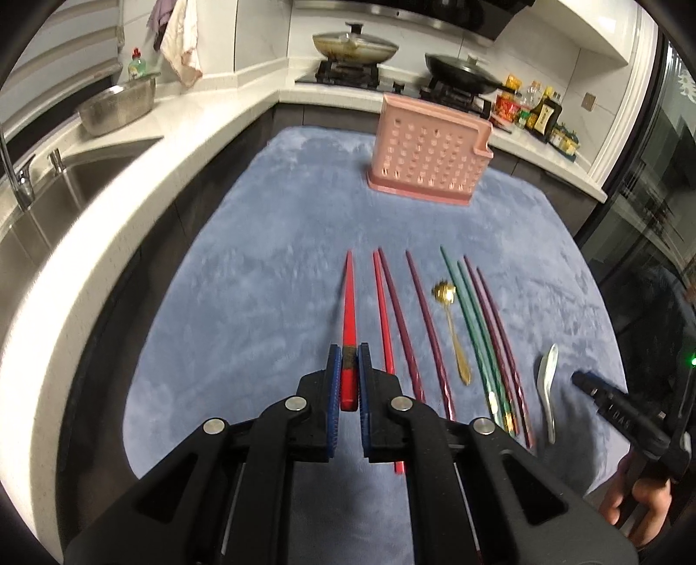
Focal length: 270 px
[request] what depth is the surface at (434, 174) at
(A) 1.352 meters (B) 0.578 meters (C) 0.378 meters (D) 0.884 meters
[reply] C
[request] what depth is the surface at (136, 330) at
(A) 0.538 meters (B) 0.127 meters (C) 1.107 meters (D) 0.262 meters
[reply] D
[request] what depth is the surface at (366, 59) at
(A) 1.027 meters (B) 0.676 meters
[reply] B
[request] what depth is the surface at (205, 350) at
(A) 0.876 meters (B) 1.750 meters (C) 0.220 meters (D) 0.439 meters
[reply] C
